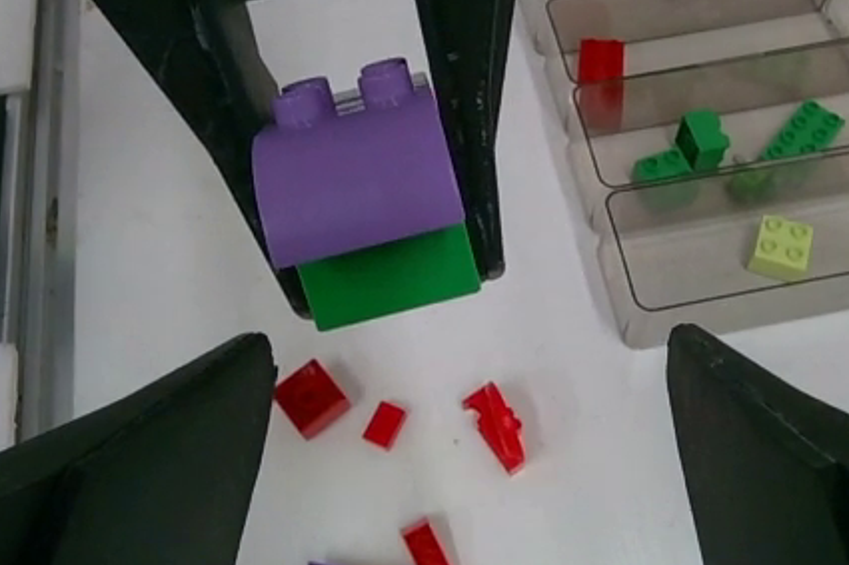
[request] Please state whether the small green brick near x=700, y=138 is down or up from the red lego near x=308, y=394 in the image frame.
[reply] Up
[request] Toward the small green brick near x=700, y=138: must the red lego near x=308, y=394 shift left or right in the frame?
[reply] Right
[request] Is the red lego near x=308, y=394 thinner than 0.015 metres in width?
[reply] No
